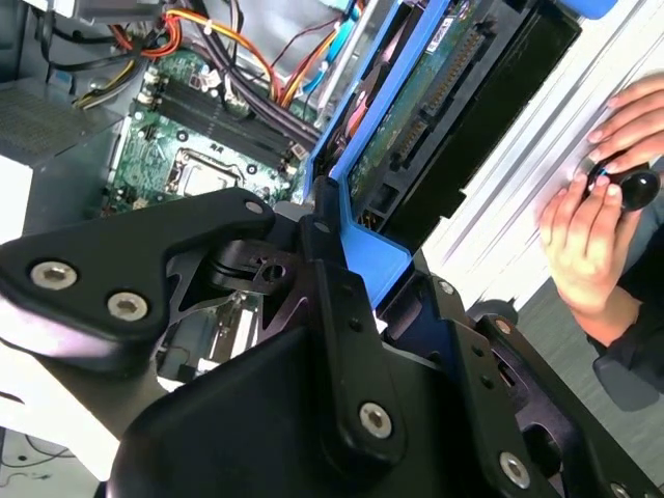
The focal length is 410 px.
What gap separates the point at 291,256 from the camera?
113 mm

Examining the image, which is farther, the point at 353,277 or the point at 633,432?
the point at 633,432

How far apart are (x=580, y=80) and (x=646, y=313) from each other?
358 millimetres

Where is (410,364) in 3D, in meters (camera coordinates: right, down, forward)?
(0.017, 0.026, 0.090)

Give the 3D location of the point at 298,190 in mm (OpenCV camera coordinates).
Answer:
(-35, -60, 438)

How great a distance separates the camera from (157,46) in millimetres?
351

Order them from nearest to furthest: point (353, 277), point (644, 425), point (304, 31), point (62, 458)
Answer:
point (353, 277)
point (304, 31)
point (62, 458)
point (644, 425)

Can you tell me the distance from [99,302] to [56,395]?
1.5 centimetres

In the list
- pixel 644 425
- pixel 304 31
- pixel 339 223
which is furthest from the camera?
pixel 644 425

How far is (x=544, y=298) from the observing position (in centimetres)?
160.0

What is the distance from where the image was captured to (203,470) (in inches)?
2.12

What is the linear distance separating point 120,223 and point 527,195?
1.546 feet

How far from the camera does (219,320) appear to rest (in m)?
0.46

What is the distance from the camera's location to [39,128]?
318 mm

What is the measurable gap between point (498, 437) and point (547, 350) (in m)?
1.93

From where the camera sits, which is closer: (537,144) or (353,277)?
(353,277)

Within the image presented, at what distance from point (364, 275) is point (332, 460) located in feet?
0.25

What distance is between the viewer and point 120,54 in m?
0.36

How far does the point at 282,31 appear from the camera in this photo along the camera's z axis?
377 mm

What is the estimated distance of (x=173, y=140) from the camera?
0.41m

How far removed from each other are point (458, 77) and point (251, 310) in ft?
1.40

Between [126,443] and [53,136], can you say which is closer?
[126,443]

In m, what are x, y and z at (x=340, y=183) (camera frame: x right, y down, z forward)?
(0.004, -0.024, 0.157)
